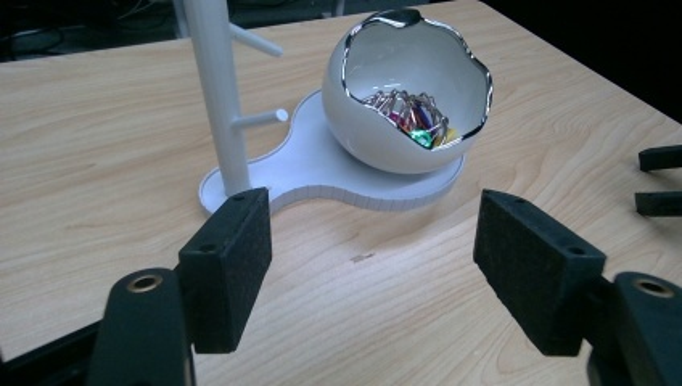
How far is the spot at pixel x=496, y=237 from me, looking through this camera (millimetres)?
91 millimetres
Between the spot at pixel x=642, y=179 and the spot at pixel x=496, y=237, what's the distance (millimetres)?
388 millimetres
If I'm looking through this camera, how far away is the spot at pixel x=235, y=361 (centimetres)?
21.0 centimetres
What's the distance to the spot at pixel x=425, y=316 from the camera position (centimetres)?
24.1 centimetres
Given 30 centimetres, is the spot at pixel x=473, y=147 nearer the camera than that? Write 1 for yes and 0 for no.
0
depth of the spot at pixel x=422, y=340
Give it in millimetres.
230 millimetres
